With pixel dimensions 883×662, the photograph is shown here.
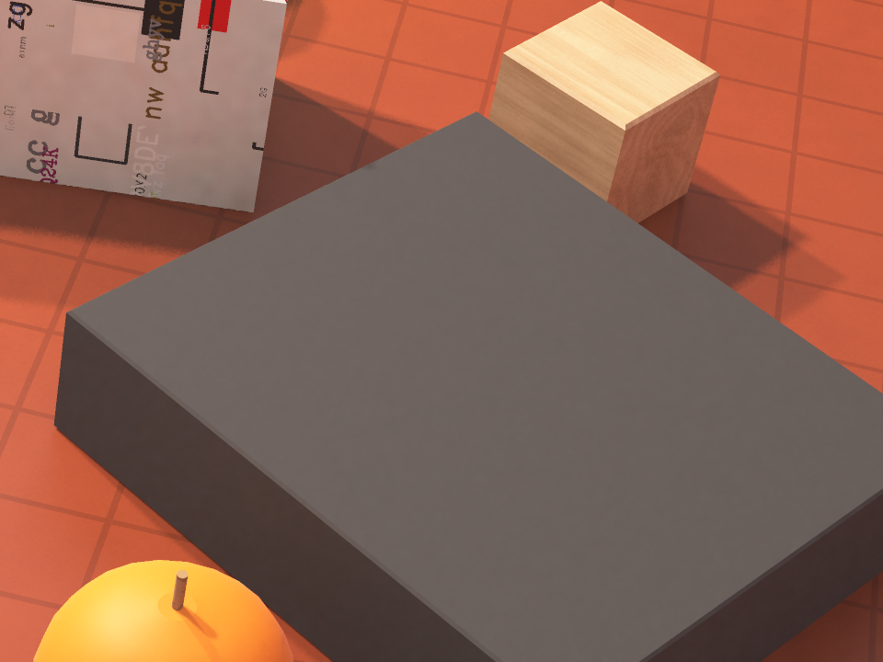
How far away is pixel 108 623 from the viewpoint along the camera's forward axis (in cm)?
61.7

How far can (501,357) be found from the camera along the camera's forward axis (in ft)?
2.386

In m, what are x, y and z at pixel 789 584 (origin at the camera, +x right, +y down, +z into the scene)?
(0.086, 0.063, 0.698)

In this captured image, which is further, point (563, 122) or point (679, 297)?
point (563, 122)

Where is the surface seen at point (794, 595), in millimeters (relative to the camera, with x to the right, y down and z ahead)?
(88, 66, 706)

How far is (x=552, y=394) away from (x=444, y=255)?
58 mm

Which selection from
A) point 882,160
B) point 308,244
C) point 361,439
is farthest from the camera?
point 882,160

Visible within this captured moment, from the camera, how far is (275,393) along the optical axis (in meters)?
0.702

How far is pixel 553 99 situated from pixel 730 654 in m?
0.196

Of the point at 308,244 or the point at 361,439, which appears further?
the point at 308,244

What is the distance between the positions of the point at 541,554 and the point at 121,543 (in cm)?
11.0

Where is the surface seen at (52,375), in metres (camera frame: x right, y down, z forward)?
(-0.104, 0.012, 0.753)

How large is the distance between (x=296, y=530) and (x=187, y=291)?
0.263ft

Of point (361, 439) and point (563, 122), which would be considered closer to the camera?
point (361, 439)

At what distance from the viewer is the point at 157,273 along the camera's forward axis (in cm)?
72.9

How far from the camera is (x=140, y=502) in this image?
0.722 metres

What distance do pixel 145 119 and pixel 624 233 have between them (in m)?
0.140

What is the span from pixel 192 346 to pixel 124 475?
4.0 cm

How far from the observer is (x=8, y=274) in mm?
782

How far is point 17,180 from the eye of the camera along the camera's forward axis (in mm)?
814

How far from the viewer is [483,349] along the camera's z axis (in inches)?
28.67

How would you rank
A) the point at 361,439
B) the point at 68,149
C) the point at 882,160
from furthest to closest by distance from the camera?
the point at 882,160
the point at 68,149
the point at 361,439

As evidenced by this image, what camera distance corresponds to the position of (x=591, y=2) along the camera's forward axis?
0.938 m
